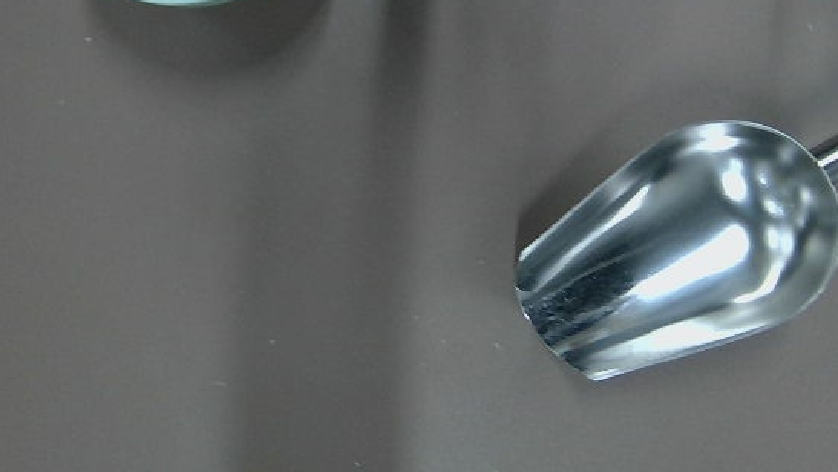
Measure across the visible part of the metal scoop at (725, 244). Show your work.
Actual span ≈ 9.8 cm
Opposite edges: (689, 126), (753, 333)
Span in pixels = √((753 − 689)² + (333 − 126)²) = 217 px
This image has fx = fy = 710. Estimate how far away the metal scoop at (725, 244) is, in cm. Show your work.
Depth = focal length × actual span / span in pixels = 710 × 9.8 / 217 = 32.1 cm
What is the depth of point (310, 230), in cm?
36.6
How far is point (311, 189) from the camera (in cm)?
36.7
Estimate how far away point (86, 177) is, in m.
0.375
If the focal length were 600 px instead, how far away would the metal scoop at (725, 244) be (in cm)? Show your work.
Depth = focal length × actual span / span in pixels = 600 × 9.8 / 217 = 27.1 cm
